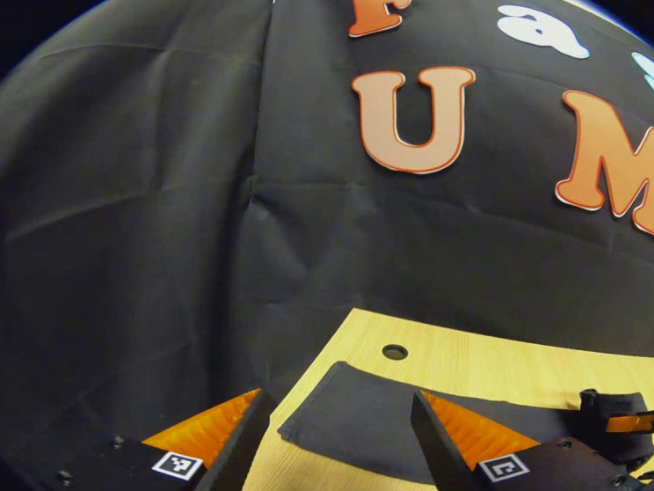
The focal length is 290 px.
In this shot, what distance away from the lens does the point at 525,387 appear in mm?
373

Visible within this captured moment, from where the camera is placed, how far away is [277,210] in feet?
2.42

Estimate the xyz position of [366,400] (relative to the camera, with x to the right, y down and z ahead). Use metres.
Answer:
(0.059, 0.273, 0.373)

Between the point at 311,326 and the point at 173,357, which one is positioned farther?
the point at 311,326

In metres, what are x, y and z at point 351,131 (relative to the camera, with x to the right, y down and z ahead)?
(0.051, -0.300, 0.601)

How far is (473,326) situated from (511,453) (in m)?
0.64

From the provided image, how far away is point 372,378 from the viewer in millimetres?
426

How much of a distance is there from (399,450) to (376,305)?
45.4 centimetres

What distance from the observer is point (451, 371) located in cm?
44.3

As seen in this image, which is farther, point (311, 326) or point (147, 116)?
point (311, 326)

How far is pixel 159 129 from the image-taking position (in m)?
0.46

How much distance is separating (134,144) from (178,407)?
2.320 ft

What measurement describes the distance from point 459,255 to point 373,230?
20.8 cm

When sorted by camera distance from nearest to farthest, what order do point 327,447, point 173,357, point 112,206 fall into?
point 327,447, point 112,206, point 173,357

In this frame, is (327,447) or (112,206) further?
(112,206)

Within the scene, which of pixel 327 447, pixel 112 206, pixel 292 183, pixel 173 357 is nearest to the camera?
pixel 327 447

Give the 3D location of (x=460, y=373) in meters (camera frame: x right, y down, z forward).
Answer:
(0.252, 0.268, 0.436)

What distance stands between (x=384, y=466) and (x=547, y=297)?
54.4 cm

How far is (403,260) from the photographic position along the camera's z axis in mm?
633

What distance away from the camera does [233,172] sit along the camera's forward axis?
637mm

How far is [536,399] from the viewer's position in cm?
33.3

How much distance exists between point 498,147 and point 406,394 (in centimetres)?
55.4

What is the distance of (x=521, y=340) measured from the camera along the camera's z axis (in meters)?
0.56
